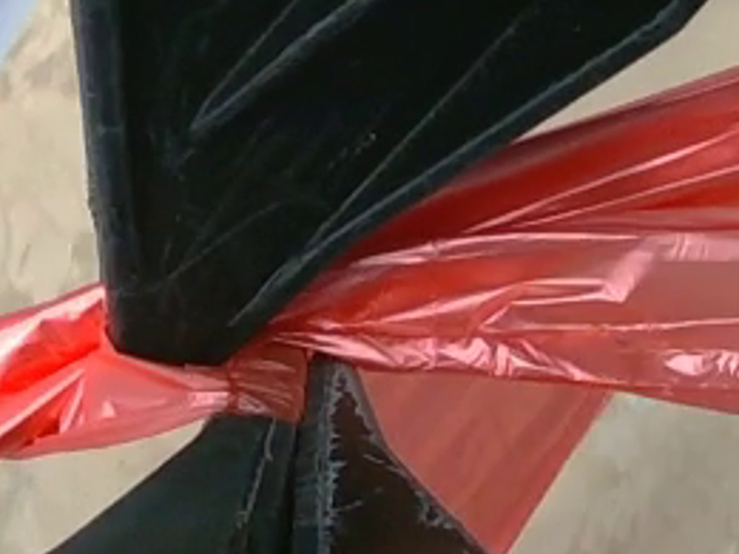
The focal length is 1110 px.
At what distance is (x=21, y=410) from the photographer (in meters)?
0.14

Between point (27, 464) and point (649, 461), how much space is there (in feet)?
0.86

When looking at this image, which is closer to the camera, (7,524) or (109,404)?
(109,404)

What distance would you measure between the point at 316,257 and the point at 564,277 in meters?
0.03

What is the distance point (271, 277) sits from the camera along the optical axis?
0.13 metres

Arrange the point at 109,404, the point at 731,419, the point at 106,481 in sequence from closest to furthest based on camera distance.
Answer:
the point at 109,404 < the point at 731,419 < the point at 106,481

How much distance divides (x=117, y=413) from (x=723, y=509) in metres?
0.29

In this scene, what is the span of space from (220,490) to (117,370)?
1.76 inches

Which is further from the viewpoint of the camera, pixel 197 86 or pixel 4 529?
pixel 4 529

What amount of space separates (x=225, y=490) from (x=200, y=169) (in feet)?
0.12

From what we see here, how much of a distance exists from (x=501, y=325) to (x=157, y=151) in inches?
1.87

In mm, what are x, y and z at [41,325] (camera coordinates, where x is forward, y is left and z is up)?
(139, 41, -6)

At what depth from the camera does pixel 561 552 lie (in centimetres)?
39.5

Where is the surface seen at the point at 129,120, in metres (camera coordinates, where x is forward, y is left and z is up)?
(0.112, 0.024, 0.016)

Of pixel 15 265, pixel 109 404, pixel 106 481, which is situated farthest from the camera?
pixel 15 265

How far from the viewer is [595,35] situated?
0.11 metres

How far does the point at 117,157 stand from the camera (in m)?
0.12

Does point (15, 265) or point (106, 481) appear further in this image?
point (15, 265)

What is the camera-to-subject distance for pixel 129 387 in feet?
0.45

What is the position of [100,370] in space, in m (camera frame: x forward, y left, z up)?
(0.138, 0.033, -0.011)

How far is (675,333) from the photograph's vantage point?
0.13 m

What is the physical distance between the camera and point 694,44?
427 mm

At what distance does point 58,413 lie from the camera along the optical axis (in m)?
0.14
